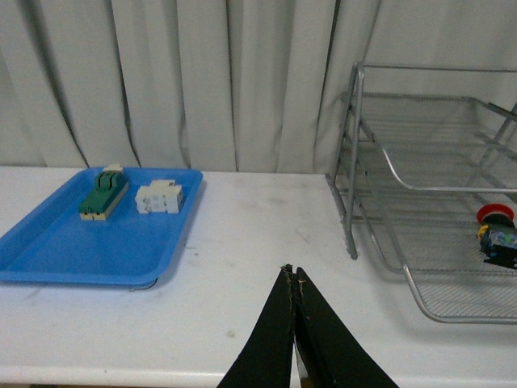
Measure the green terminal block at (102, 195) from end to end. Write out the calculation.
Actual span: about 11.7 cm
Endpoints: (85, 219), (121, 169)
Apparent span = sqrt((121 - 85)^2 + (219 - 169)^2) = 62 px
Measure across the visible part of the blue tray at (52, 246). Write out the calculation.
Actual span: about 26.2 cm
Endpoints: (17, 223), (183, 229)
Apparent span = sqrt((183 - 17)^2 + (229 - 223)^2) = 166 px
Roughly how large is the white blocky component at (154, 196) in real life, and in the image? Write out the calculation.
Actual span: about 7.9 cm
Endpoints: (136, 196), (182, 196)
Apparent span = 182 - 136 = 46 px
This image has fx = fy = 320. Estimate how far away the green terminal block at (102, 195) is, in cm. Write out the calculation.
Distance from the camera = focal length * actual span / apparent span = 320 * 11.7 / 62 = 60.4 cm
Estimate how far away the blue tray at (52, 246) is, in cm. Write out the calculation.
Distance from the camera = focal length * actual span / apparent span = 320 * 26.2 / 166 = 50.5 cm
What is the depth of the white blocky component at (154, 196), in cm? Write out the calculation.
Distance from the camera = focal length * actual span / apparent span = 320 * 7.9 / 46 = 55.0 cm
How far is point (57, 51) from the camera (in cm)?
58.4
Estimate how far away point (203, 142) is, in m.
0.68
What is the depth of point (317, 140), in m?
0.68
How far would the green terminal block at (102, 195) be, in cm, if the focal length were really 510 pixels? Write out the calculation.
Distance from the camera = focal length * actual span / apparent span = 510 * 11.7 / 62 = 96.2 cm
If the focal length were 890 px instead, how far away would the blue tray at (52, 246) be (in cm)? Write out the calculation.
Distance from the camera = focal length * actual span / apparent span = 890 * 26.2 / 166 = 140.5 cm
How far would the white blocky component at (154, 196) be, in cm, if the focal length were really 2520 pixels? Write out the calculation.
Distance from the camera = focal length * actual span / apparent span = 2520 * 7.9 / 46 = 432.8 cm
